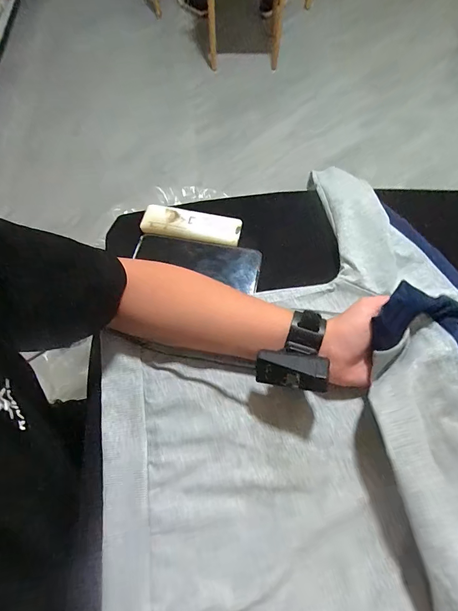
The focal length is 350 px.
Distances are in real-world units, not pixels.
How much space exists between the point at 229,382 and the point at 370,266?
229mm

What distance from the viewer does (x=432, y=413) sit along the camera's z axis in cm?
32.4

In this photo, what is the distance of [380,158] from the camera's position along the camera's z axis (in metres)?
1.670

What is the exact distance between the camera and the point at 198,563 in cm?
32.1

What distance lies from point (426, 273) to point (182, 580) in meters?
0.443

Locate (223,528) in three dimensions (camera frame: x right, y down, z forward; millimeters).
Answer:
(-5, 212, 335)

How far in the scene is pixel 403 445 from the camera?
11.92 inches

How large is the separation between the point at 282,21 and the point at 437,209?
2177mm

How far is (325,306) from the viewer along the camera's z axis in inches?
16.85

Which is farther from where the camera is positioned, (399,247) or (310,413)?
(399,247)

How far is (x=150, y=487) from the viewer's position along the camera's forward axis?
1.130ft

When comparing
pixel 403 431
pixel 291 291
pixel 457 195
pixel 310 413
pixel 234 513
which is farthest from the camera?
pixel 457 195

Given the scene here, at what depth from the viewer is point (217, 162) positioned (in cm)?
156.2

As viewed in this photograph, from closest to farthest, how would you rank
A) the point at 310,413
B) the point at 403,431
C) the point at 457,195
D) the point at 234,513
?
1. the point at 403,431
2. the point at 234,513
3. the point at 310,413
4. the point at 457,195

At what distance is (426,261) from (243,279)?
251 mm

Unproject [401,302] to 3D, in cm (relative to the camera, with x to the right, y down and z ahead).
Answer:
(17.6, -0.3, 35.9)

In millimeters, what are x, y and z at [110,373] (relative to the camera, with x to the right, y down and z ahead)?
(-134, 77, 397)

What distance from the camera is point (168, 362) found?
40.2cm

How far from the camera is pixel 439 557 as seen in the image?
10.92 inches

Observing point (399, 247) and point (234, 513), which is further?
point (399, 247)

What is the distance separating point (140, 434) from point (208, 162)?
1400mm

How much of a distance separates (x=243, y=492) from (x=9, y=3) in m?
2.025

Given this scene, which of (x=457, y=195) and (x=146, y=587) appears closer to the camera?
(x=146, y=587)
